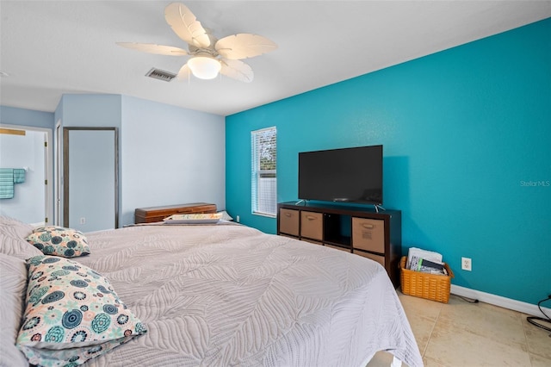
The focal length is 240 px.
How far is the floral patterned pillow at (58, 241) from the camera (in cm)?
149.5
